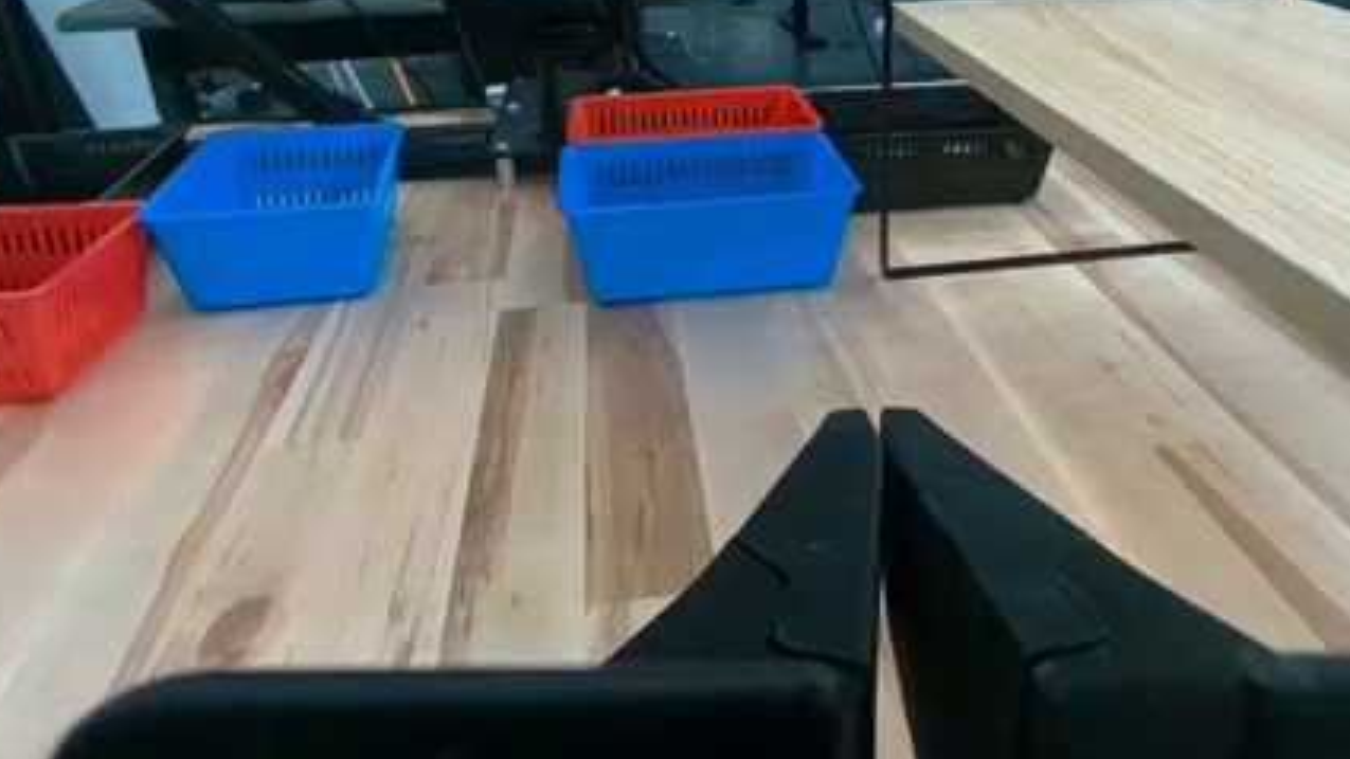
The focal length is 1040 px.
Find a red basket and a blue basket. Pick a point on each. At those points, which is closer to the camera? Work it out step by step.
Red basket: pixel (741, 109), depth ≈ 69.4 cm
Blue basket: pixel (706, 214), depth ≈ 52.8 cm
Compare the depths: 52.8 < 69.4
Answer: blue basket
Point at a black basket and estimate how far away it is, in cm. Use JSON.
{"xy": [973, 157], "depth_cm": 66.5}
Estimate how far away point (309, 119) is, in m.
0.73
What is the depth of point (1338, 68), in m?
0.37
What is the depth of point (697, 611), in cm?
6.4
